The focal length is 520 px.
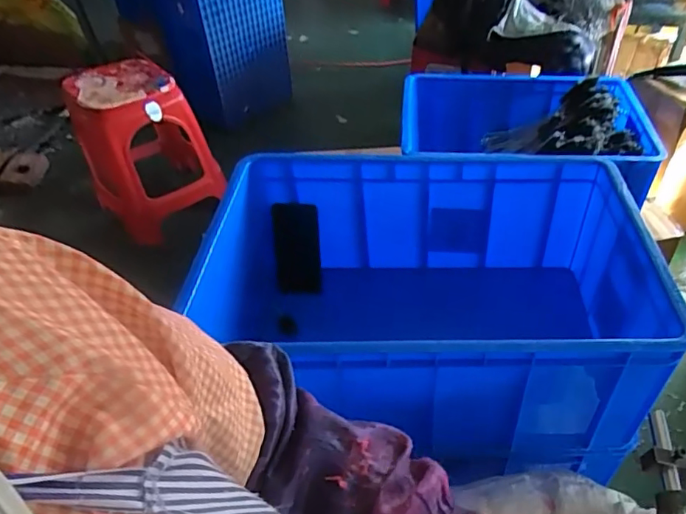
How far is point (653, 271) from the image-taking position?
0.625 metres

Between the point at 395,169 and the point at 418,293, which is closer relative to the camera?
the point at 395,169

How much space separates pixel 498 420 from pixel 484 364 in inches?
4.43

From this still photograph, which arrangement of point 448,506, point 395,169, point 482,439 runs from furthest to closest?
point 395,169
point 482,439
point 448,506

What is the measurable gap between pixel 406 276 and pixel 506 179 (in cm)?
28.2

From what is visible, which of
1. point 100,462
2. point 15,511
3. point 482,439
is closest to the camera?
point 15,511

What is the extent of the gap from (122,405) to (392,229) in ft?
2.590

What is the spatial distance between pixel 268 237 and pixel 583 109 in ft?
2.730

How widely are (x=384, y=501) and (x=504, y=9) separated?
5.558 ft

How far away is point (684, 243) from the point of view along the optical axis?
177.6cm

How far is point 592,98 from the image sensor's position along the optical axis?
1.250 metres

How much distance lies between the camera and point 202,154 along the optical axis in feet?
6.726

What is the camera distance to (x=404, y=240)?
0.997 metres

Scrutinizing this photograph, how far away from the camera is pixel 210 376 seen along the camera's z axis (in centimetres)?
31.9

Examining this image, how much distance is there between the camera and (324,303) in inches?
41.48

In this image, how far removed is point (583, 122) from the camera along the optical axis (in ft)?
3.949

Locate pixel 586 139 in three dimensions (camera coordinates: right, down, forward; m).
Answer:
(0.573, -0.277, 1.173)

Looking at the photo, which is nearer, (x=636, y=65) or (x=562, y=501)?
(x=562, y=501)

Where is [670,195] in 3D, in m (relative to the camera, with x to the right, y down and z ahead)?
(1.082, -0.210, 1.588)

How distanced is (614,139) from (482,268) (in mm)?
538

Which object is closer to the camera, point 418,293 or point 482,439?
point 482,439

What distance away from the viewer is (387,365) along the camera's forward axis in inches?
23.61

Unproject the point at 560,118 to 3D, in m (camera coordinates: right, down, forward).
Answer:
(0.544, -0.346, 1.258)
